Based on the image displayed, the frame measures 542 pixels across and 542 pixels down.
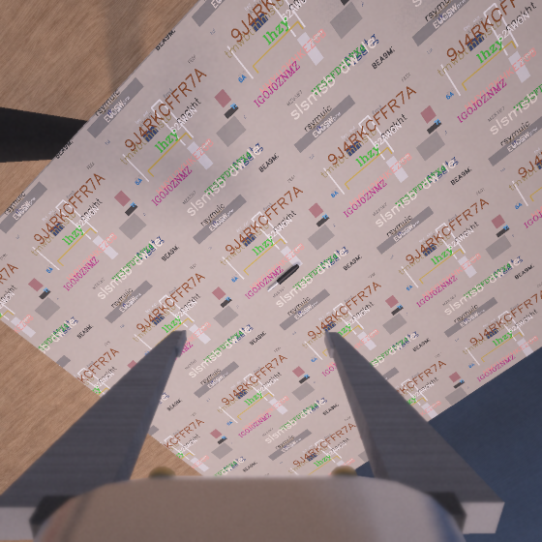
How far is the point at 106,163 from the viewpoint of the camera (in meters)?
0.398

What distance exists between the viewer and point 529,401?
2.106 ft

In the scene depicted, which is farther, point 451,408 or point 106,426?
point 451,408

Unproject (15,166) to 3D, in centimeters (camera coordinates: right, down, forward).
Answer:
(-88.8, -36.1, 123.0)

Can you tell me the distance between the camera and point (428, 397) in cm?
52.2

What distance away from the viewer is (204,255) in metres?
0.438

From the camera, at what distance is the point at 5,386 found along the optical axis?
151.8cm

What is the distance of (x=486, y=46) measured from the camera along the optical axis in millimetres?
375

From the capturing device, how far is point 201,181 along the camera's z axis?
409mm

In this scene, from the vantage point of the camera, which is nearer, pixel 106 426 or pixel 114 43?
pixel 106 426

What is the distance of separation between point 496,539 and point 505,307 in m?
0.357

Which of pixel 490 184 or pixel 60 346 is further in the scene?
pixel 60 346

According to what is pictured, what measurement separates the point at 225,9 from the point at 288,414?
20.01 inches

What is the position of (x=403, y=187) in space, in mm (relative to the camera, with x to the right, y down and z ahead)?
(156, -99, 420)

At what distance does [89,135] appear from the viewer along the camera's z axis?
15.30 inches

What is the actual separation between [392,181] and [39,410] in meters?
1.789

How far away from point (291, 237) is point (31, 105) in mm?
1208
